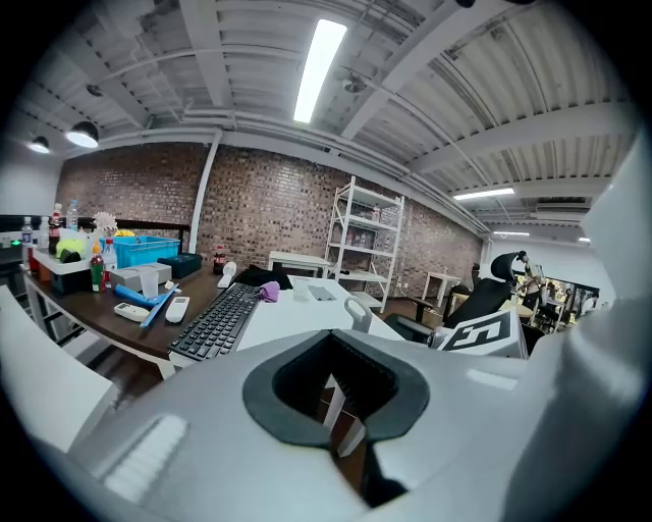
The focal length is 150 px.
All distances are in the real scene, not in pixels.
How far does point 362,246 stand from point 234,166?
90.55 inches

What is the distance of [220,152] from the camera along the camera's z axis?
1.813 meters

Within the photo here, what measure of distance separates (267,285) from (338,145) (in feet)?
7.818

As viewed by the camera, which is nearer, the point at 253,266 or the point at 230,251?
the point at 253,266

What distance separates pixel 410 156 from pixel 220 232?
3.570 meters

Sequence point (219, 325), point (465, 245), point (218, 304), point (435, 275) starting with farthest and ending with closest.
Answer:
point (465, 245), point (435, 275), point (218, 304), point (219, 325)

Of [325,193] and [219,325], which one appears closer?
[219,325]

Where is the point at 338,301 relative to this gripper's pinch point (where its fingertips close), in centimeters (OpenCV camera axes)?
(4.4, 14.8, 57.9)

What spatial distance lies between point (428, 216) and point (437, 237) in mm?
667

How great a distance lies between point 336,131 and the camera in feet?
7.102

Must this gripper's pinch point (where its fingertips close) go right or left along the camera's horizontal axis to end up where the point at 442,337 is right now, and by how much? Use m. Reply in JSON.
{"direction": "right", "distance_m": 0.099}

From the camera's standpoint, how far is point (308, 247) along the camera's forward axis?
250.4cm

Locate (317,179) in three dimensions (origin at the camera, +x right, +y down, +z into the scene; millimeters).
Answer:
(-168, -1305, 2407)

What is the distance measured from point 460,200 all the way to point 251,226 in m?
4.926

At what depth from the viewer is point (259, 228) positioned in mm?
2188

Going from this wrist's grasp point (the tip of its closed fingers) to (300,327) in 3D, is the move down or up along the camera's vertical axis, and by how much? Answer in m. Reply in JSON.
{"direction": "down", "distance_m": 0.153}

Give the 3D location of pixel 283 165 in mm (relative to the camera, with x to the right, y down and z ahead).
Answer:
(-696, -1471, 2188)

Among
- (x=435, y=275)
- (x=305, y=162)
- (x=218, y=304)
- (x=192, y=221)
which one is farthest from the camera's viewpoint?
(x=435, y=275)

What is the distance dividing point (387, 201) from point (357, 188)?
0.577 metres

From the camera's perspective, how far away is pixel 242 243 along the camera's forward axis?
83.62 inches

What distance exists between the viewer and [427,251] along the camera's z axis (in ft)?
11.391

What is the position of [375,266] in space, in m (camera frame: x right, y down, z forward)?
(0.953, 0.178, 2.960)

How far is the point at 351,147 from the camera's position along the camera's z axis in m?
2.108

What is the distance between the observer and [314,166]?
2.361 metres

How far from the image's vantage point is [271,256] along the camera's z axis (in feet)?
6.159

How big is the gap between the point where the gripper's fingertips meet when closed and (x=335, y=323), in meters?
0.408
